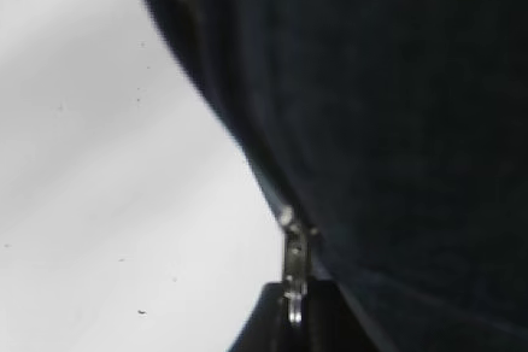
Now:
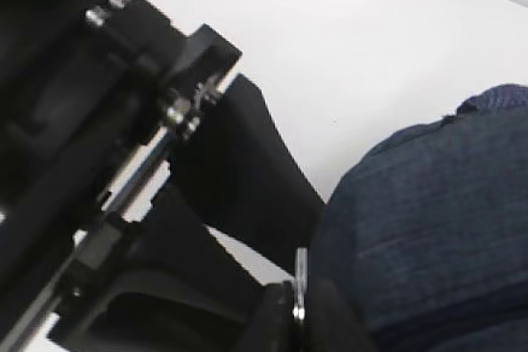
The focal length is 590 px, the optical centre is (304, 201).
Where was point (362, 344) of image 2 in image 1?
on the gripper
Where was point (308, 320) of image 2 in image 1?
on the gripper
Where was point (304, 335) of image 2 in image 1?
on the gripper
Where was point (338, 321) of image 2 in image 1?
on the gripper
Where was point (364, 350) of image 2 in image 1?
on the gripper
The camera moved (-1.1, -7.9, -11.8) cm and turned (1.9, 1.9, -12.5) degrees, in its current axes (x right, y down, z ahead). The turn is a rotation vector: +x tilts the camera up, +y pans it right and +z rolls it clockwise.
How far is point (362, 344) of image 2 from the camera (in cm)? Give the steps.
Same point in image 1: it moves with the camera, so can't triangulate
Depth ≈ 9.3 cm
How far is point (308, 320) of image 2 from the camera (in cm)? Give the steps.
Same point in image 1: it moves with the camera, so can't triangulate
Depth ≈ 10.4 cm
